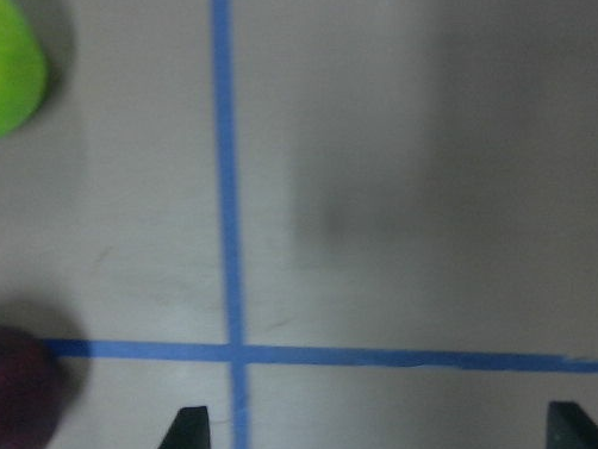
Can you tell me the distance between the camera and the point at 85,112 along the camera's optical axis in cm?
29.3

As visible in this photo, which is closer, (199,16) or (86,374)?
(199,16)

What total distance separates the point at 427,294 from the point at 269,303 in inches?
3.29

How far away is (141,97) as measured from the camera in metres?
0.29

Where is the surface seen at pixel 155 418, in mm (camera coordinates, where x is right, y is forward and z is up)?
(-78, 307, -106)

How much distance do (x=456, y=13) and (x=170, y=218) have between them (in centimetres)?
18.1

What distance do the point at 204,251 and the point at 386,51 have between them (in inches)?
5.54

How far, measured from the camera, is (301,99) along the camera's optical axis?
284 millimetres

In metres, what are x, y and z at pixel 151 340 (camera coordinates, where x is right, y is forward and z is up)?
(-0.079, 0.303, -0.062)

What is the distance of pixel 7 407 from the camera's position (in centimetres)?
27.7

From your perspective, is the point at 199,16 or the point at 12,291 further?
the point at 12,291

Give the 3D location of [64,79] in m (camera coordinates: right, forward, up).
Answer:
(-0.121, 0.292, 0.075)

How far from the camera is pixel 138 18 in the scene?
0.29 m

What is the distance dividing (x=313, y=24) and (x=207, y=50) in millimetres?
56

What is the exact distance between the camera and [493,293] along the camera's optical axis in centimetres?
28.7

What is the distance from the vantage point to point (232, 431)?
1.000 feet

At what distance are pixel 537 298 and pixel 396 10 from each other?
16.7cm

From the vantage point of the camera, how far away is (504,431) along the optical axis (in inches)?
11.58

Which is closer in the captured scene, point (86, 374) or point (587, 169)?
point (587, 169)

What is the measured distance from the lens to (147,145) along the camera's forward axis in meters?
0.29

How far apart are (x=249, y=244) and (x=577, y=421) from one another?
0.19m
